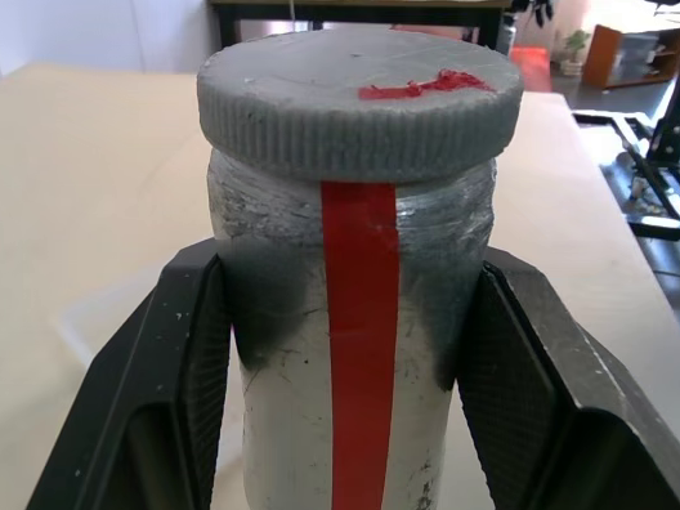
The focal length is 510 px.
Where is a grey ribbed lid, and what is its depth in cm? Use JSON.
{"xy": [283, 110], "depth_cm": 6.0}
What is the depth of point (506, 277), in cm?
7.5
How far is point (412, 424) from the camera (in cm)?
8.2
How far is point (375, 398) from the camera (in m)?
0.08
